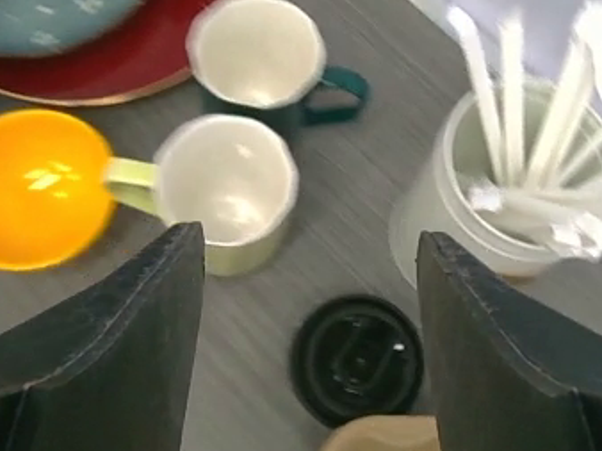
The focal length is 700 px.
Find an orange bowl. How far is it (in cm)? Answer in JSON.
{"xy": [22, 204], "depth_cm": 48.3}
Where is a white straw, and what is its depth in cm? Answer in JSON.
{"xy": [465, 25], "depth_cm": 36.3}
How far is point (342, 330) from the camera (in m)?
0.45
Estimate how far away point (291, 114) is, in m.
0.46
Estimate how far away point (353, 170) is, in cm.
54.5
